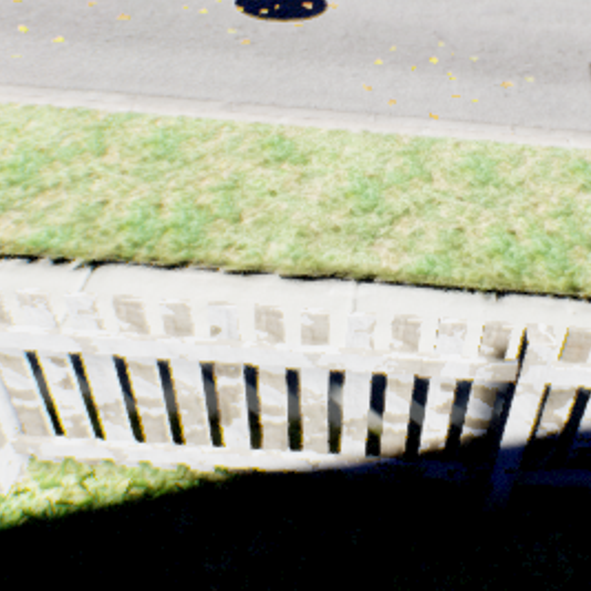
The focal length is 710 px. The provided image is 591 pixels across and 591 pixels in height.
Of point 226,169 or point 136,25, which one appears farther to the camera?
point 136,25

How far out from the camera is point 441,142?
6.11 meters

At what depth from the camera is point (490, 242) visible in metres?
5.13

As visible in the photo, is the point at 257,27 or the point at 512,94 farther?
the point at 257,27

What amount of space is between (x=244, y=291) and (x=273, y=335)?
1.73 meters

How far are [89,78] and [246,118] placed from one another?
1.82 m

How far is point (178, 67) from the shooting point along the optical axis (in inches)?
289

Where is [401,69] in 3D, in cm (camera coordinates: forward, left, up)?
(734, -114, 244)

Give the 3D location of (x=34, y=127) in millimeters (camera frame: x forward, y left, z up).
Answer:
(6312, 2166, 1453)

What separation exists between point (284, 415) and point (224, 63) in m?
4.96

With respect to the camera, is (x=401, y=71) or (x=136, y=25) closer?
(x=401, y=71)

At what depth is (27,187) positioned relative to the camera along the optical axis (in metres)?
5.70

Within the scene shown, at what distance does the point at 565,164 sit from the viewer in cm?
584

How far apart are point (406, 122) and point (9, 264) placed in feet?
11.7

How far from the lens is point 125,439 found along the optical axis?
151 inches

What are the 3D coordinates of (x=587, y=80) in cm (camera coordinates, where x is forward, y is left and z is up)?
(718, -320, 235)

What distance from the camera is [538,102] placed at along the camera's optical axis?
22.4 ft

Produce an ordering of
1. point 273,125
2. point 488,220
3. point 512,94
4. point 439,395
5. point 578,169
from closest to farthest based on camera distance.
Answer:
point 439,395 → point 488,220 → point 578,169 → point 273,125 → point 512,94

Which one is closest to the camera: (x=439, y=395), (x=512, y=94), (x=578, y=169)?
(x=439, y=395)

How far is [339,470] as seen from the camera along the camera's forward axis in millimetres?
3742

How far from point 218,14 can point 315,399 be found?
6252 millimetres

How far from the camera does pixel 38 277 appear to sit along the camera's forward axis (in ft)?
16.4

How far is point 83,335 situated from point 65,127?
3.61 meters
